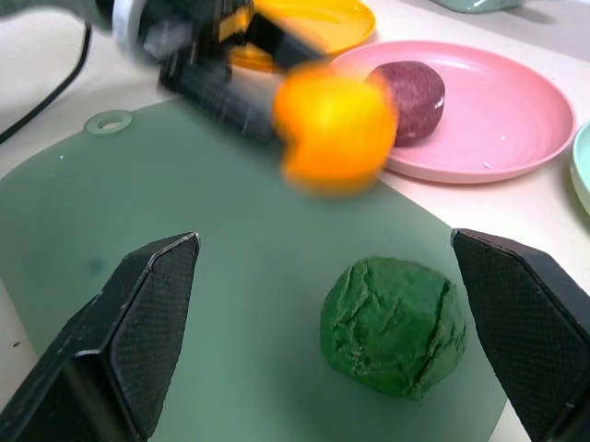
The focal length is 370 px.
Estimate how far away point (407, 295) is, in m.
0.147
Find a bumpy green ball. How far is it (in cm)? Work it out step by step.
Pixel: (394, 327)
Endpoints: (368, 386), (421, 264)
Span in the image = sqrt((421 - 368)^2 + (386 - 264)^2) = 133 px
True span: about 5.6 cm
Distance from the camera = focal length * true span / span in the image = 370 * 5.6 / 133 = 15.6 cm
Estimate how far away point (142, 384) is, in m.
0.066
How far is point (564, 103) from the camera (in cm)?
27.9
